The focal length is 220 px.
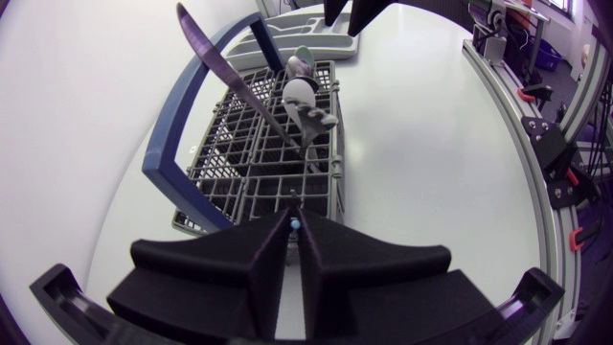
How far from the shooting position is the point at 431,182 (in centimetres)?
24.7

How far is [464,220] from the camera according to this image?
202 mm

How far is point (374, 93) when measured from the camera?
1.220 feet

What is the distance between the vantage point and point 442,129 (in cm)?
28.6

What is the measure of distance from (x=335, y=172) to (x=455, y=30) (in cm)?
68.6

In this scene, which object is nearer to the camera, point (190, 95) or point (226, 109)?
point (190, 95)

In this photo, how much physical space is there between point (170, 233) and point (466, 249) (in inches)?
17.29

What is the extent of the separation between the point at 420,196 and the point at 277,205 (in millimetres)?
195

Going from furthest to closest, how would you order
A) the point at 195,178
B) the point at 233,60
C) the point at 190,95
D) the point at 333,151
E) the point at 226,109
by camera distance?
1. the point at 233,60
2. the point at 226,109
3. the point at 195,178
4. the point at 333,151
5. the point at 190,95

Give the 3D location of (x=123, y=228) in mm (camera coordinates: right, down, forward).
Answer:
(-391, 162, 350)

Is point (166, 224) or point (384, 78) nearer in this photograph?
point (166, 224)

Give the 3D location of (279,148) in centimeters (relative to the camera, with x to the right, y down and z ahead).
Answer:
(-1.6, -0.7, 18.9)

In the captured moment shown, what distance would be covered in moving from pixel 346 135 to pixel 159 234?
0.369m

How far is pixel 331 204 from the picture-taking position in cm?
14.2

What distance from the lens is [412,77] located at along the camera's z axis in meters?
0.372

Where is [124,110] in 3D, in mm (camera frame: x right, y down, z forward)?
(-508, -133, 476)

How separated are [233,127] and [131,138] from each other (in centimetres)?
50.4

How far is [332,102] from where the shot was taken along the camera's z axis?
204mm

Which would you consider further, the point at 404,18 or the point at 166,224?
the point at 404,18

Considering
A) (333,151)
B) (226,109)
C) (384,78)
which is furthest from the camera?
(384,78)

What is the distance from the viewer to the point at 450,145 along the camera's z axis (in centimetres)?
26.7

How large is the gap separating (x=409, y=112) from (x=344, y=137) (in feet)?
0.402

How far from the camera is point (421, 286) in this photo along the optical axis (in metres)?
0.036
